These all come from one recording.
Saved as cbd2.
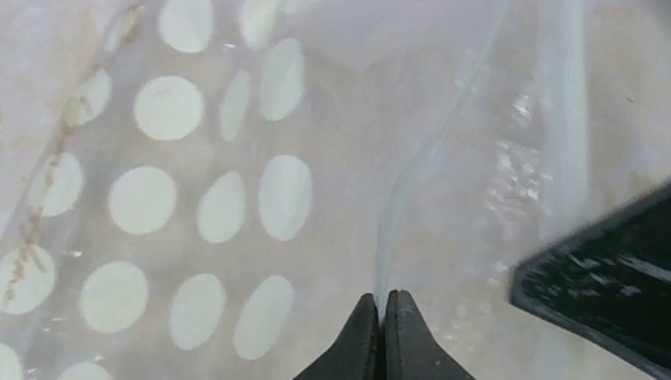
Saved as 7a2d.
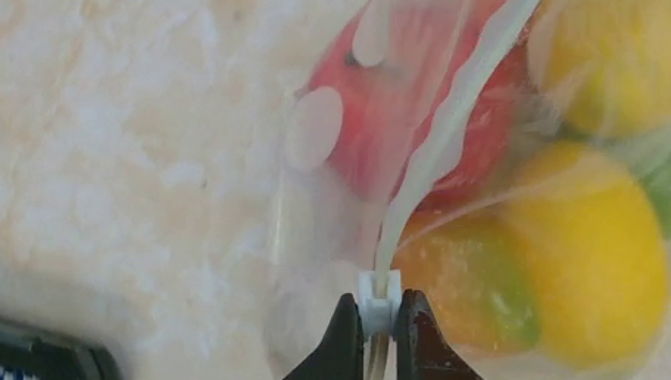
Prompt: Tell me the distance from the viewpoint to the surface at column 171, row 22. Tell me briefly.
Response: 38.9 centimetres or so.

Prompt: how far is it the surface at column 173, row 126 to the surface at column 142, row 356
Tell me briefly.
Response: Somewhere around 12.9 centimetres.

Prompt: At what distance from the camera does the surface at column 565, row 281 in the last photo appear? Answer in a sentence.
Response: The surface at column 565, row 281 in the last photo sits about 31.5 centimetres away.

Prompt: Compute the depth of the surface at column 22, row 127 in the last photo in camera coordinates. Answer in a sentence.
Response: I'd say 39.7 centimetres.

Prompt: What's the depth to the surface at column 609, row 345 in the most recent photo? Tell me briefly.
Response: Depth: 32.0 centimetres.

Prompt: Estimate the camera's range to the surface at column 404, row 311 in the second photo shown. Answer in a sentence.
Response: I'd say 12.9 centimetres.

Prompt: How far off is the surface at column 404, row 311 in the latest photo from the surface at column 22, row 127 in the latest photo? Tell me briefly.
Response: Around 34.0 centimetres, point to point.

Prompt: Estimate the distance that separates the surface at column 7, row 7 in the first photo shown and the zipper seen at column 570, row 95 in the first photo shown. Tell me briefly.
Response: approx 29.1 centimetres

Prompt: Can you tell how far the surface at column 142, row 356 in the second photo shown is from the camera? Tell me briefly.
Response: 34.4 centimetres.

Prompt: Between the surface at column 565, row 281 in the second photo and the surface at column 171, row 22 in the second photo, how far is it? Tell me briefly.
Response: Just about 26.9 centimetres.

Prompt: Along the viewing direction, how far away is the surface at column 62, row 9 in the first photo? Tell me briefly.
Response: Around 34.5 centimetres.

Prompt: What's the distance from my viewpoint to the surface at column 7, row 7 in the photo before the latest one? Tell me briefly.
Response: Close to 34.9 centimetres.

